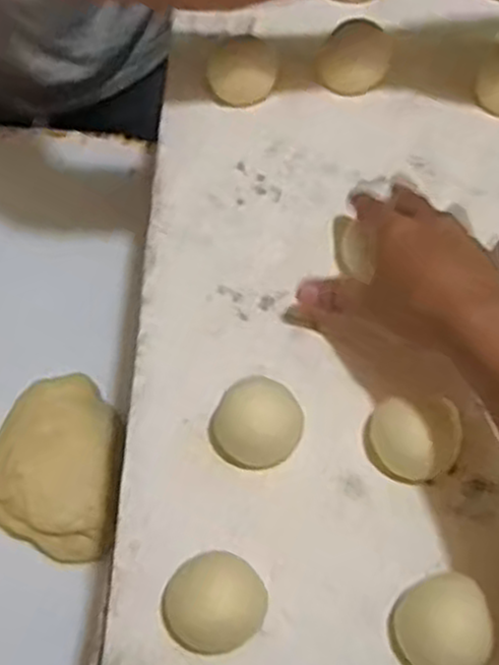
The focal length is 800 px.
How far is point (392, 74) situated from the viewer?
23.05 inches

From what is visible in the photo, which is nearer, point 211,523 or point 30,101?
point 211,523

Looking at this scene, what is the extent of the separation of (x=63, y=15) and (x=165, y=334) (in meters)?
0.462

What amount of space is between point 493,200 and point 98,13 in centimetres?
48.9

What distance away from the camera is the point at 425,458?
1.345ft

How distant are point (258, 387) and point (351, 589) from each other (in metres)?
0.115

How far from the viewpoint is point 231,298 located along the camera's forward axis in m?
0.495

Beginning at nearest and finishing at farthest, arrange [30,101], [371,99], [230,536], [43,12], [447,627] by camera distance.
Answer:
[447,627] → [230,536] → [371,99] → [43,12] → [30,101]

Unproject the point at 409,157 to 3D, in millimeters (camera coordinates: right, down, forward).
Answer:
(107, -116, 552)

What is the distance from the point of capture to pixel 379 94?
58.2 cm

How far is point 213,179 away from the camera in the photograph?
54.5 centimetres

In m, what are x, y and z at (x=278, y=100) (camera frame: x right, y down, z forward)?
(0.021, -0.160, 0.580)

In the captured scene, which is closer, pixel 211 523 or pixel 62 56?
pixel 211 523

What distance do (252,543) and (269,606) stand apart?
35mm

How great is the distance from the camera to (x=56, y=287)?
2.785ft

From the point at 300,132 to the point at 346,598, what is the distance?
0.323m

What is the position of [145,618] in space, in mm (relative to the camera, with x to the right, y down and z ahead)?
(-53, 146, 390)

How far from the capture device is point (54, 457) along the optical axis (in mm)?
594

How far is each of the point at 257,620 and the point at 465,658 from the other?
101 mm

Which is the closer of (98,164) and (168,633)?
(168,633)

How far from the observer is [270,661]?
375 mm

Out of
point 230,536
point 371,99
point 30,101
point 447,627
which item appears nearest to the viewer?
point 447,627

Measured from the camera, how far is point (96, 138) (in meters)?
0.839
